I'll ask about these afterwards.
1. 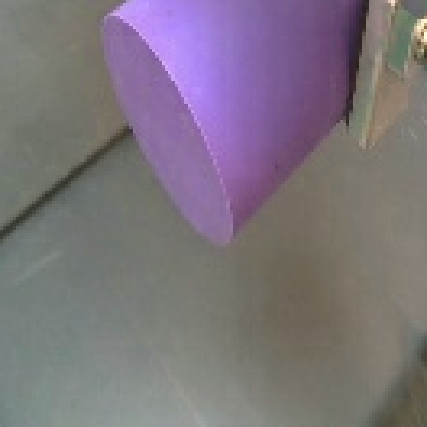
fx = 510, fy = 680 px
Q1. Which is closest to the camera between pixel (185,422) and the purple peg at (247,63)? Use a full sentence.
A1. Weighing pixel (185,422) against the purple peg at (247,63) for camera distance, the nearer is the purple peg at (247,63).

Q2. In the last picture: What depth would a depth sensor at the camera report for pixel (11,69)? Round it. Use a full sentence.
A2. Pixel (11,69) is at a depth of 0.31 m.

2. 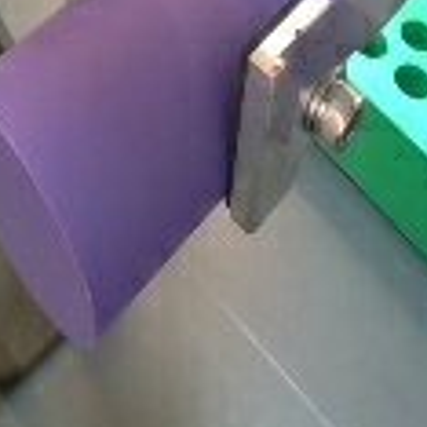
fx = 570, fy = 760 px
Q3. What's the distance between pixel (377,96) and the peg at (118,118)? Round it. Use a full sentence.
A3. Taking depth into account, pixel (377,96) and the peg at (118,118) are 0.25 m apart.

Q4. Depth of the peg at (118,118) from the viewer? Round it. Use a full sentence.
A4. The range from the camera to the peg at (118,118) is 0.12 m.

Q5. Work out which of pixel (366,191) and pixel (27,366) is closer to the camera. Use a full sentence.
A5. Pixel (366,191) and pixel (27,366) differ in depth, and the closer of them is pixel (27,366).

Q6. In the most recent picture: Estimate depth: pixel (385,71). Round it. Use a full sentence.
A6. Pixel (385,71) appears at a camera distance of 0.34 m.

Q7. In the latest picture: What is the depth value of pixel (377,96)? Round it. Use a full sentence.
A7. Pixel (377,96) is at a depth of 0.33 m.

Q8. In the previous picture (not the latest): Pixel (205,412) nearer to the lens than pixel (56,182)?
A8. yes

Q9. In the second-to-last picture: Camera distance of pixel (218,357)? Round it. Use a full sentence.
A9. Seen from the camera, pixel (218,357) lies at a depth of 0.29 m.

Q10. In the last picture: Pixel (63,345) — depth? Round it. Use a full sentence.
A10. The camera depth at pixel (63,345) is 0.29 m.

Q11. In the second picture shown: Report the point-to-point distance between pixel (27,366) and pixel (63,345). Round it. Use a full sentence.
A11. From pixel (27,366) to pixel (63,345) it is 0.02 m.

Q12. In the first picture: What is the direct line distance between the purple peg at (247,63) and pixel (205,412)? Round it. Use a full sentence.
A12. The real-world distance between the purple peg at (247,63) and pixel (205,412) is approximately 0.19 m.

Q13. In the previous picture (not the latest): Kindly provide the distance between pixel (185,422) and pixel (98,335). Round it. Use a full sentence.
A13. In the real scene, pixel (185,422) and pixel (98,335) are separated by 0.06 m, point to point.

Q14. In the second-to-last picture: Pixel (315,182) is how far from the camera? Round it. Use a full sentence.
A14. The camera is separated from pixel (315,182) by 0.32 m.

